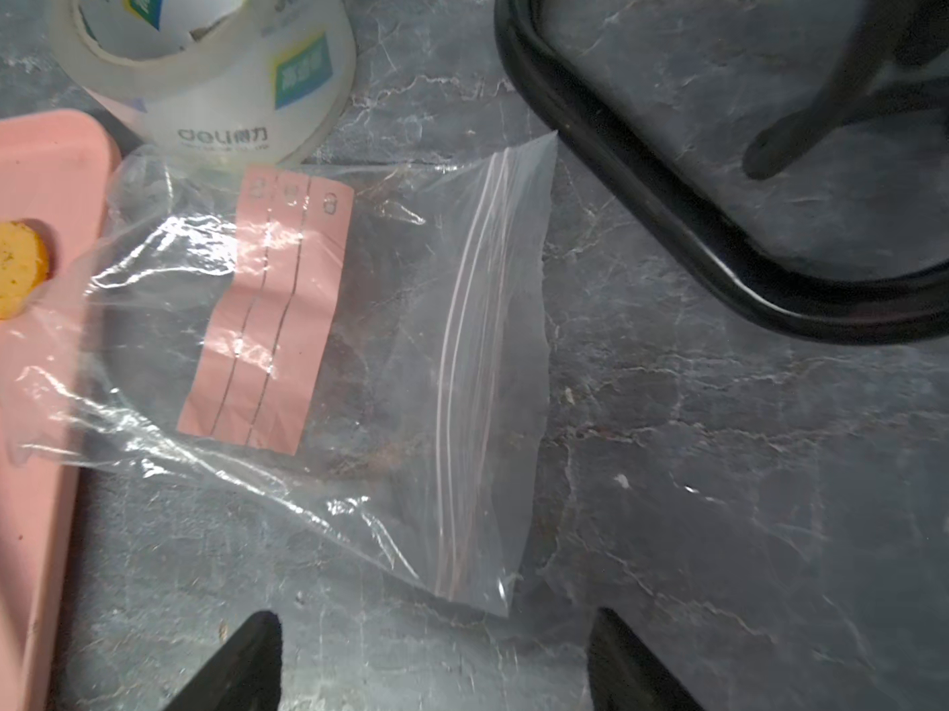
Query: Please estimate how far the pink tray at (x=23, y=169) lies ahead of the gripper tips along its pointing axis.
Result: 17.3 cm.
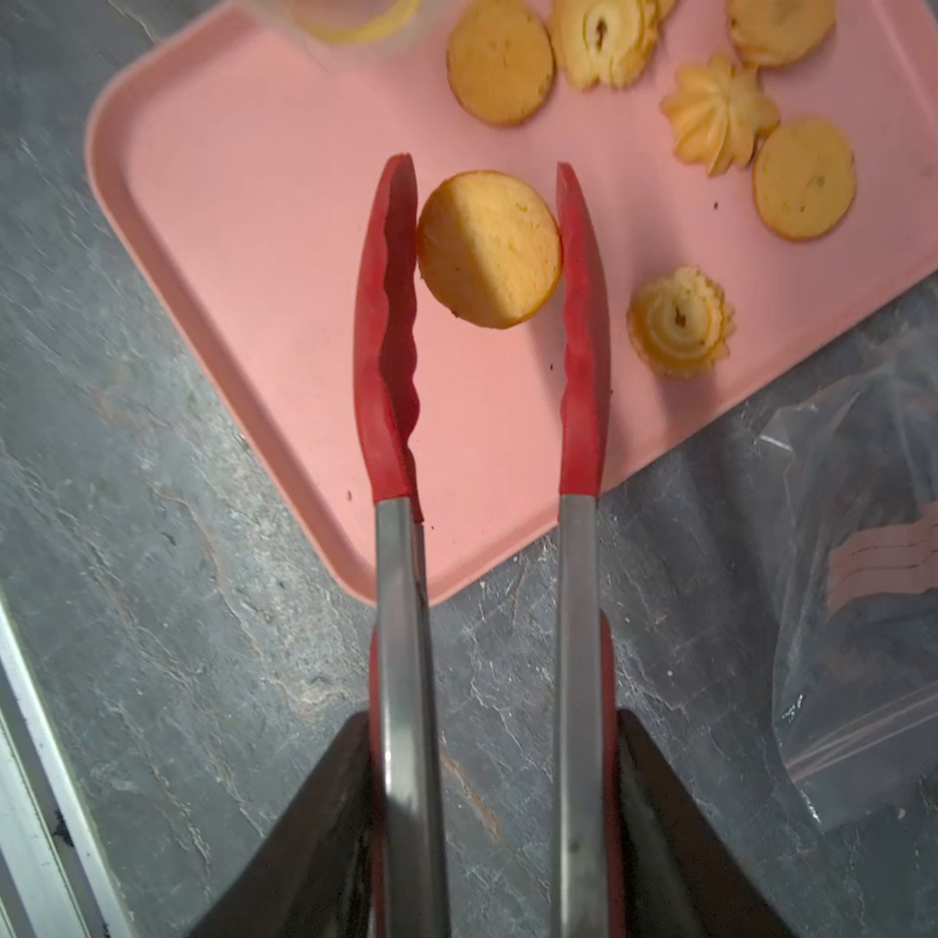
Query: Please estimate how far the plain round cookie at (x=488, y=229) lies ahead of the gripper tips along its pointing axis.
Result: 9.6 cm.
